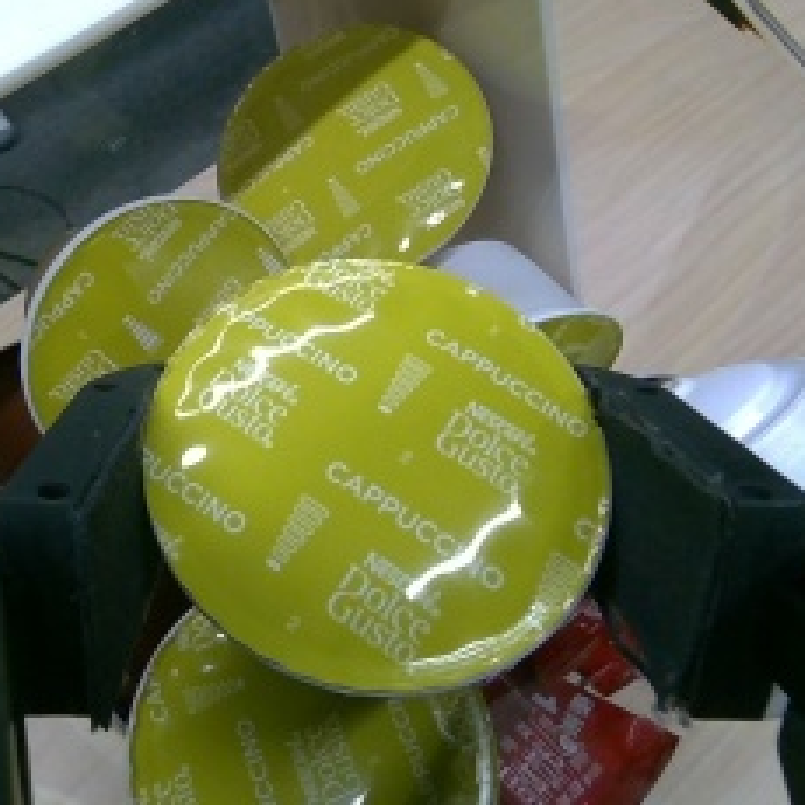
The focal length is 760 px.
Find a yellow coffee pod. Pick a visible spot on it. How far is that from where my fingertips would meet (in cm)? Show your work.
Where the fingertips would meet: pixel (373, 428), depth ≈ 11.2 cm
Yellow coffee pod: pixel (379, 456), depth ≈ 8.2 cm
Forward = object depth - fingertip depth = 8.2 - 11.2 = -3.0 cm
Right of the fingertips ≈ -0.2 cm
Down from the fingertips ≈ 0.1 cm
Total distance = √(forward² + right² + down²) = √((-3.0)² + (-0.2)² + 0.1²) = 3.0 cm
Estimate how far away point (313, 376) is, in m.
0.085
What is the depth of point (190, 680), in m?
0.108
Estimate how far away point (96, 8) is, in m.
0.093
